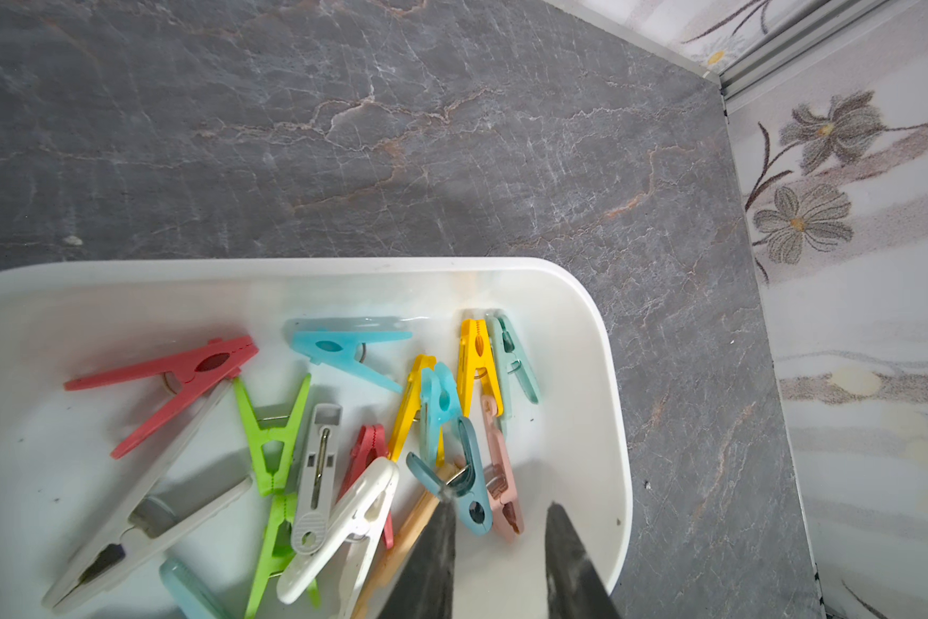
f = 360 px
<question>If the gripper sweeps from the far right of the camera view to the far left, does it pass the white clothespin at (143,528) before or after passing its current position?
A: before
B: after</question>
<answer>B</answer>
<question>If crop_x is updated from the teal clothespin at (327,347)'s center x to the white clothespin at (143,528)'s center x, does the crop move toward the left or right?
A: right
B: left</question>
<answer>B</answer>
<question>In top-left-origin pixel coordinates, would checking whether the y of the teal clothespin at (327,347) is below the y of the green clothespin at (271,480) numerically return true?
A: no
B: yes</question>
<answer>B</answer>
